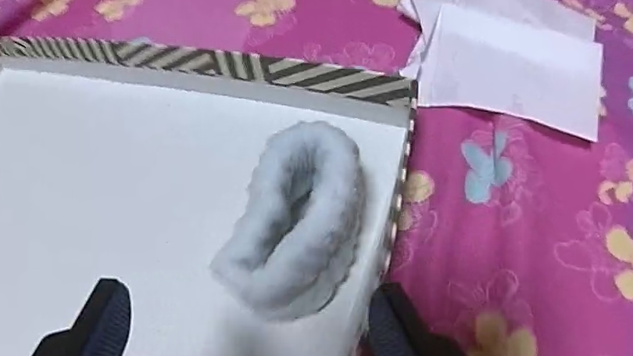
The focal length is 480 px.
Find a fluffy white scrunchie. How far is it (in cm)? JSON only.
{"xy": [286, 257], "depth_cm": 17.2}
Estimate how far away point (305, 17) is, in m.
0.314
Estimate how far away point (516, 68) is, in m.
0.226
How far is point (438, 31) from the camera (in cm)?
25.3
